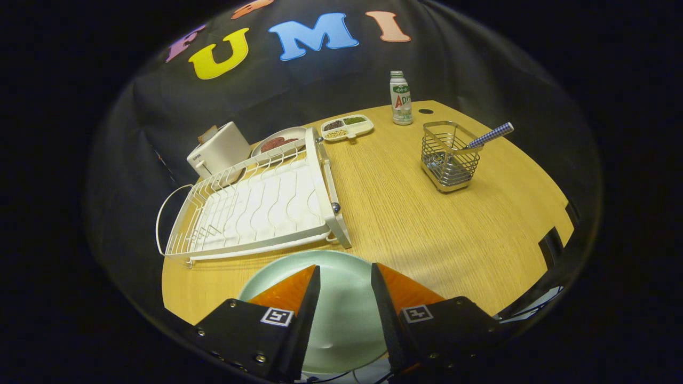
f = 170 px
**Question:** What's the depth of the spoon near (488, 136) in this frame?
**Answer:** 6.2 inches.

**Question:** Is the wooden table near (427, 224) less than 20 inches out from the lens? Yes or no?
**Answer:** Yes.

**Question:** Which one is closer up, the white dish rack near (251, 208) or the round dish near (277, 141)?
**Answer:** The white dish rack.

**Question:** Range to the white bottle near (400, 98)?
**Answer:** 15.3 inches.

